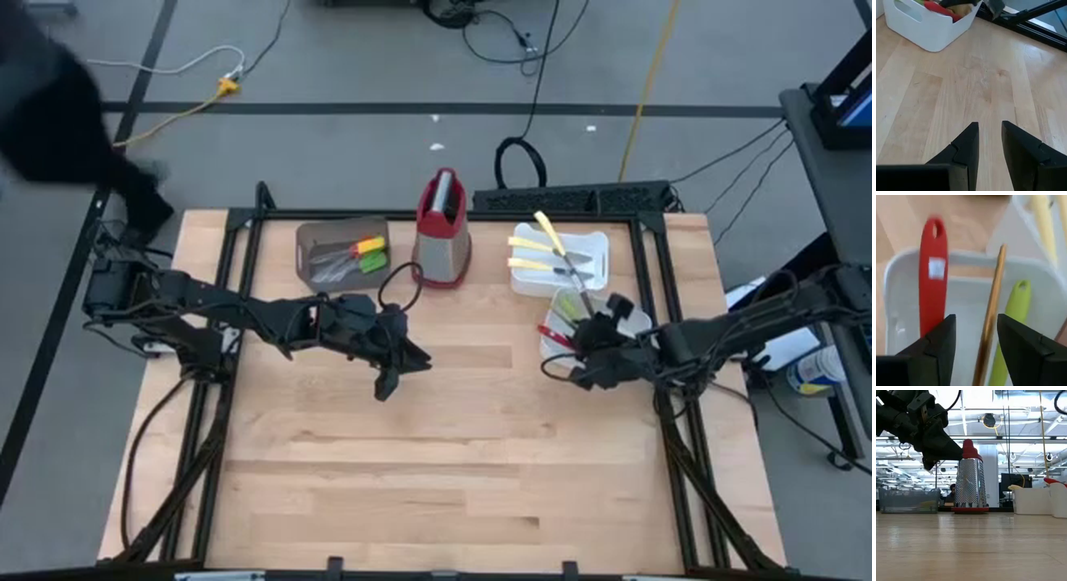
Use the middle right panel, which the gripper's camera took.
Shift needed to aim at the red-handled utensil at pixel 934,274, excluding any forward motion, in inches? left: 1.0, up: 1.1
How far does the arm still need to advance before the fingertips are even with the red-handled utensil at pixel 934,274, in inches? 0.3
